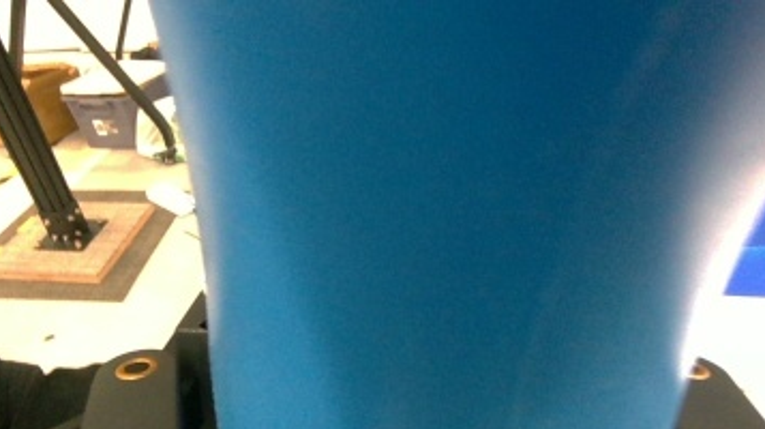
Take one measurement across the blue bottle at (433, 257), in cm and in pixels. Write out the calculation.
Physical size: about 6.3 cm
Edges: (204, 257), (733, 257)
Apparent size = 733 - 204 = 529 px
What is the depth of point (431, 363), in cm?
5.2
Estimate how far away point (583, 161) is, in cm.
4.3
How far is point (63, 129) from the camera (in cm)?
237.1
